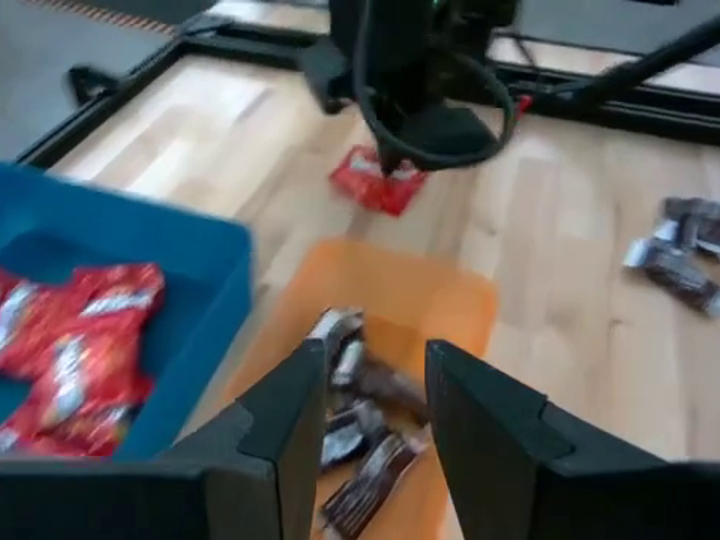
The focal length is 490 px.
(1) In terms of depth, which comes first from the camera: point (125, 48) or point (257, 141)? Answer in a sentence.
Solution: In the comparison between point (125, 48) and point (257, 141), the closer to the camera is point (257, 141).
(2) Distance, point (386, 315) to point (275, 239)? Answer in a sentence.
Solution: The real-world distance between point (386, 315) and point (275, 239) is approximately 12.5 centimetres.
(3) From point (125, 48), how far is point (257, 141)? Answer in a sentence.
Solution: distance from point (125, 48) to point (257, 141) is roughly 258.2 centimetres
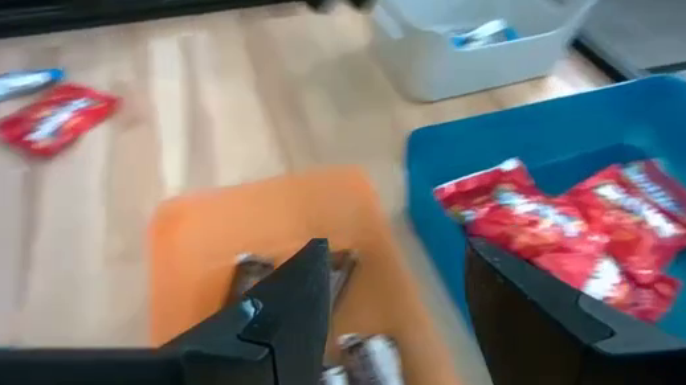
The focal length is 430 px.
(4) In terms of depth, which comes first from the camera: point (127, 52) or point (456, 77)? Answer in a sentence.
Solution: In the comparison between point (127, 52) and point (456, 77), the closer to the camera is point (456, 77).
(5) Distance, point (376, 326) to point (411, 154)? Answer in a sentence.
Solution: The real-world distance between point (376, 326) and point (411, 154) is approximately 11.4 centimetres.
(6) From point (43, 240), how far is point (456, 77)? Answer in a sentence.
Solution: distance from point (43, 240) to point (456, 77) is roughly 35.3 centimetres
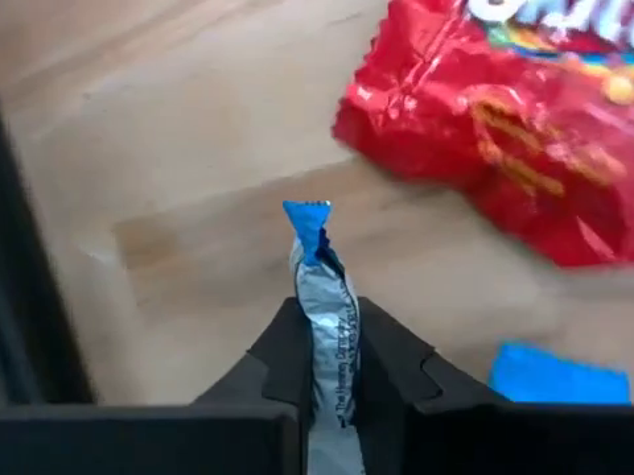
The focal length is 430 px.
(7) In terms of depth, which comes first from the camera: point (494, 164) or point (127, 363)? Answer in a sentence.
Solution: In the comparison between point (494, 164) and point (127, 363), the closer to the camera is point (494, 164).
(8) Distance, point (519, 23) to point (127, 363)? Answer in a sentence.
Solution: The real-world distance between point (519, 23) and point (127, 363) is approximately 15.3 centimetres.
(9) From point (172, 203), how far is point (494, 164)? Answer in a sentence.
Solution: distance from point (172, 203) to point (494, 164) is roughly 9.1 centimetres
